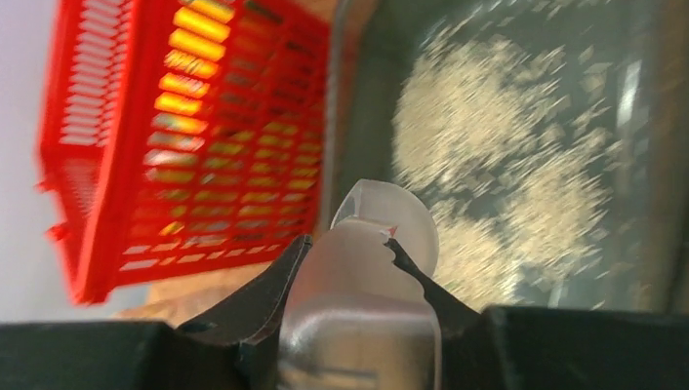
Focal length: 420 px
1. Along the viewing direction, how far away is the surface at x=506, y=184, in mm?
approximately 324 millimetres
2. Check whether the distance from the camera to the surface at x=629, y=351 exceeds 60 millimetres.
no
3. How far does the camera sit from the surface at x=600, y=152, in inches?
approximately 10.9 inches
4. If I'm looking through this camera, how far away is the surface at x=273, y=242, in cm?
approximately 46.2 centimetres
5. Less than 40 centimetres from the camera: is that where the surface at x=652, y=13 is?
yes
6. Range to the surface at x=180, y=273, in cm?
approximately 39.2 centimetres
